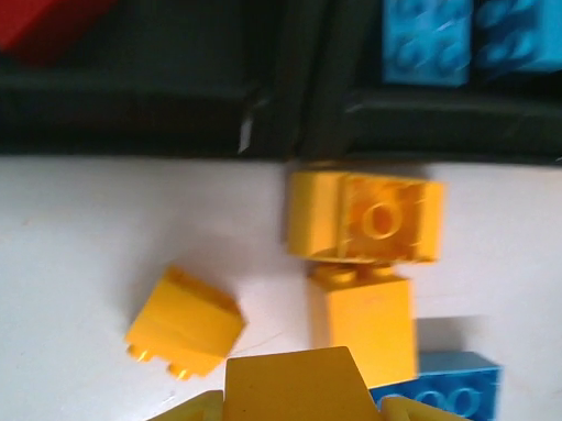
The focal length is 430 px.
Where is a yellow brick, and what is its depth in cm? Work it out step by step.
Position in the image: (350, 217)
Opposite edges: (290, 214), (440, 221)
Apparent span = √((440 - 290)² + (221 - 214)²) = 150 px
Actual span ≈ 5.8 cm
Distance = focal length · actual span / apparent span = 430 · 5.8 / 150 = 16.6 cm
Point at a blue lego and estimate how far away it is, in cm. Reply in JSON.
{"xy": [426, 29], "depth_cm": 15.3}
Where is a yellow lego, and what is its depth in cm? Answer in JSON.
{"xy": [188, 325], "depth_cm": 13.8}
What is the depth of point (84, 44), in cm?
14.5
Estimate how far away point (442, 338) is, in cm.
19.8
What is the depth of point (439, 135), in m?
0.142
